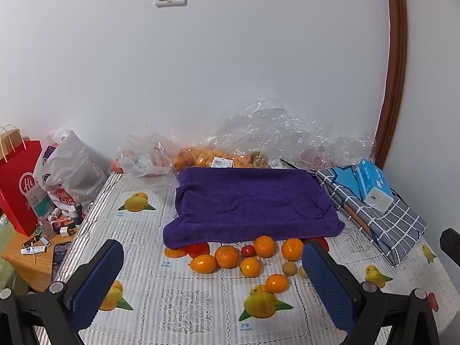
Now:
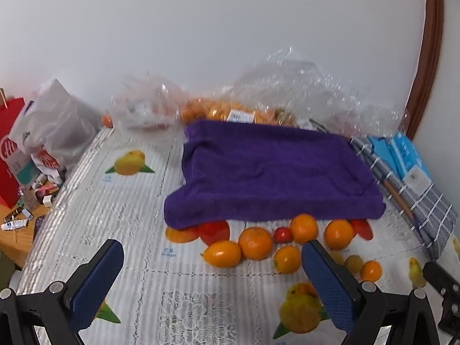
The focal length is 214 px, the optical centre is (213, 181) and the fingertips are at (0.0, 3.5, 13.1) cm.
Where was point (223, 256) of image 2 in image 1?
[203, 264]
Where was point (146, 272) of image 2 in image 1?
[151, 277]
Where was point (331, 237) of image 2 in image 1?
[285, 252]
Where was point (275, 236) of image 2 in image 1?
[242, 251]
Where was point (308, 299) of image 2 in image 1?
[268, 295]
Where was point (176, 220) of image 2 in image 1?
[171, 242]
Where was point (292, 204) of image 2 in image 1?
[256, 229]
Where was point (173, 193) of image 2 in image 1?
[169, 224]
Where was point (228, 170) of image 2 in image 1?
[210, 206]
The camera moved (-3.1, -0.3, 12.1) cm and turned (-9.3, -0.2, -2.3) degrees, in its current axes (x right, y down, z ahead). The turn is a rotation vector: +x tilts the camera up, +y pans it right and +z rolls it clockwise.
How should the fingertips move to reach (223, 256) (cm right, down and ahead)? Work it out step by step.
Same point in image 1: (203, 264)
Lens distortion: too large to triangulate
Depth by eye ≈ 22.4 cm
Right of the camera ≈ 1.2 cm
Down from the camera ≈ 8.2 cm
Offset = (right, down, depth) - fingertips = (1.2, 8.2, 22.4) - (0.0, 3.5, 13.1) = (1.2, 4.7, 9.3) cm
Is that point where the fingertips would close? no
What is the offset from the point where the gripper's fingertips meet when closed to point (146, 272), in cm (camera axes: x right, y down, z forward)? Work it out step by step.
Same point in image 1: (151, 277)
Lens distortion: too large to triangulate
Depth by eye ≈ 22.2 cm
Right of the camera ≈ -7.7 cm
Down from the camera ≈ 10.6 cm
Offset = (right, down, depth) - fingertips = (-7.7, 10.6, 22.2) - (0.0, 3.5, 13.1) = (-7.7, 7.1, 9.1) cm
Is that point where the fingertips would close? no
